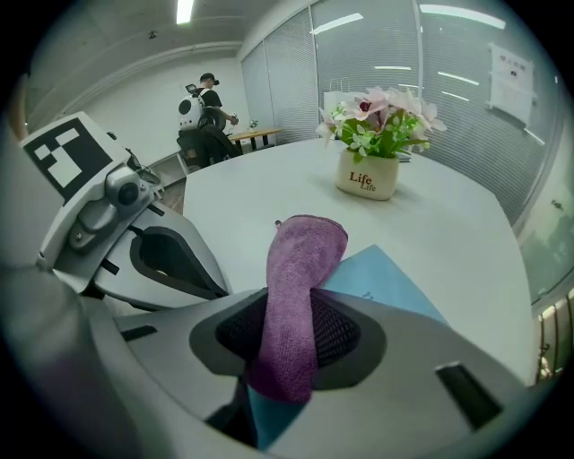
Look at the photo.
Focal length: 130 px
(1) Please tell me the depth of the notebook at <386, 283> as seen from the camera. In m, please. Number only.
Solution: 0.110
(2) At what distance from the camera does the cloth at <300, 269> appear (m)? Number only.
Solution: 0.102
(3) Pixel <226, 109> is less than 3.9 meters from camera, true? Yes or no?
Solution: yes
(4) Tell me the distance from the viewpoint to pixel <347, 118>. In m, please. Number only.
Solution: 0.153
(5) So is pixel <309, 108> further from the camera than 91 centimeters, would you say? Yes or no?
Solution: yes
